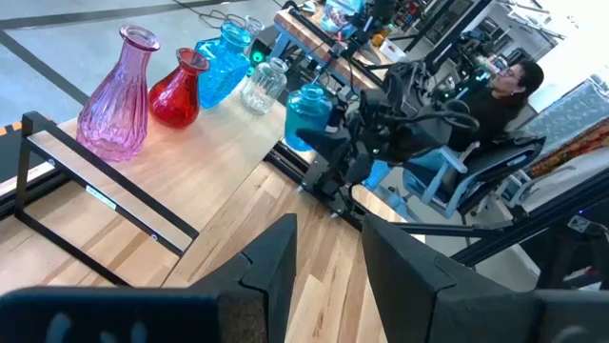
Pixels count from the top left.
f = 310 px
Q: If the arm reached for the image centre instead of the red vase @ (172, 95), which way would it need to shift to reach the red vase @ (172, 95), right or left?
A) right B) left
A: B
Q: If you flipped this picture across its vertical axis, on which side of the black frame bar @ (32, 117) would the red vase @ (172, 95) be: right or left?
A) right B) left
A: B
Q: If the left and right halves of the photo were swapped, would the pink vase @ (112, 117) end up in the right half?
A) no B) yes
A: B
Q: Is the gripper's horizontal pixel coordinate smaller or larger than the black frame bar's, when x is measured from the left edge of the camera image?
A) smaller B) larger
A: B
